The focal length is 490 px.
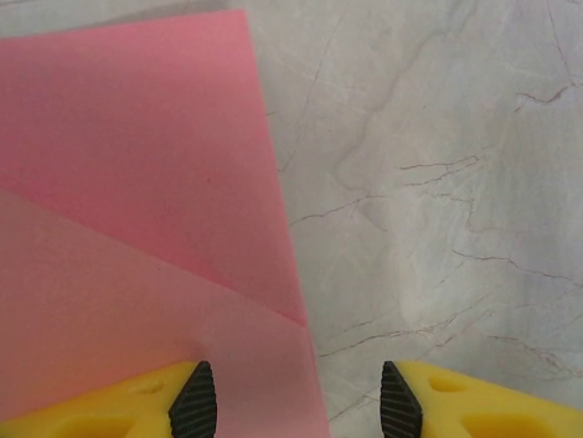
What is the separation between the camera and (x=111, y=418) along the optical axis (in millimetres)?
70

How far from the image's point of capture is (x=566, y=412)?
0.069 meters

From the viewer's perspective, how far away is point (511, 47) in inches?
5.53

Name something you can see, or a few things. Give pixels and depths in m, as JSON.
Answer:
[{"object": "paper plane", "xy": [87, 214], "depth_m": 0.079}]

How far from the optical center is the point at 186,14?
0.086m

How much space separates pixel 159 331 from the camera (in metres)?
0.088

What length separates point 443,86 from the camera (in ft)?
0.413

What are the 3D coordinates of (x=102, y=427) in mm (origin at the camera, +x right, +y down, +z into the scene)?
(-27, 30, 71)

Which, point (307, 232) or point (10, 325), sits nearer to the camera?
point (10, 325)

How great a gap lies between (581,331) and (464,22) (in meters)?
0.127

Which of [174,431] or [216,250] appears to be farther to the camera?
[216,250]

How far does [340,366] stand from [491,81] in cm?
8.9

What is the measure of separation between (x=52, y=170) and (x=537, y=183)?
142 mm

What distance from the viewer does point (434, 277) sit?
13.2 centimetres

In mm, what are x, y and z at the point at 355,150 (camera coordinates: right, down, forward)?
(15, -16, 111)

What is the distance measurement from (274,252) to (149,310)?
0.028 metres

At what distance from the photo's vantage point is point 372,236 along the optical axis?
117mm

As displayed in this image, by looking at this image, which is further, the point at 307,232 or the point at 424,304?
the point at 424,304
